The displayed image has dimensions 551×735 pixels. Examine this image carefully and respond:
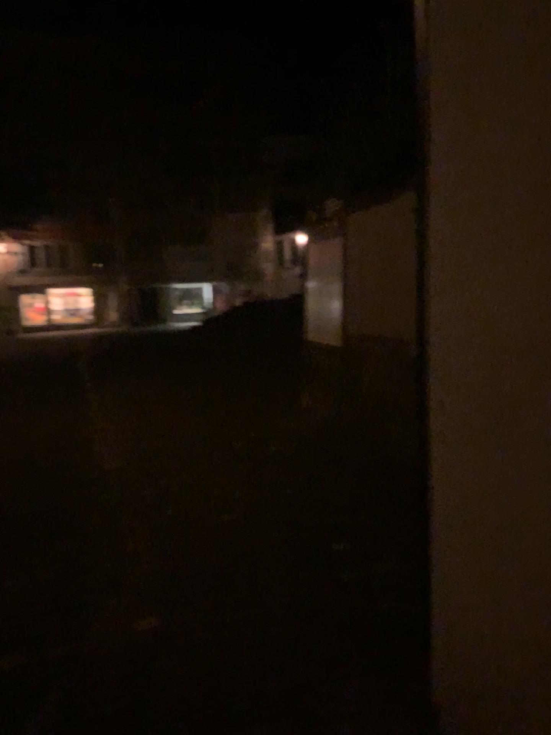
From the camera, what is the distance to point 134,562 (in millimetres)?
3330

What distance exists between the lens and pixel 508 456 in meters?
1.38

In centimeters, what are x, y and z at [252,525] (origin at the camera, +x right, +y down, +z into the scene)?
(-13, 101, 377)

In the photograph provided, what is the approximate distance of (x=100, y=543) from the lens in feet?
11.8

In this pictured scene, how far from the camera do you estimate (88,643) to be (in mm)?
2604

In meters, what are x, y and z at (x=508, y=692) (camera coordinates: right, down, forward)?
(0.54, 0.77, 1.44)

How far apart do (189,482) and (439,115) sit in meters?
3.58

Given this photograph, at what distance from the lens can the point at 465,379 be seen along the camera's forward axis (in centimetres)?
151

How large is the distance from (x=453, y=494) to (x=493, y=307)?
52 cm

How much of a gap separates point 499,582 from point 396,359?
323 cm

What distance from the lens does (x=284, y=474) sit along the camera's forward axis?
4.76m

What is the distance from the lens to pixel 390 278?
4.74 meters

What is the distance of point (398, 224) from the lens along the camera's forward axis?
14.7 feet

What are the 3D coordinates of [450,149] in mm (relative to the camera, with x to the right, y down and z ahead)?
(428, -510, 1502)

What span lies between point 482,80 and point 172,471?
403 cm

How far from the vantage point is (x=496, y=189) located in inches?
52.7
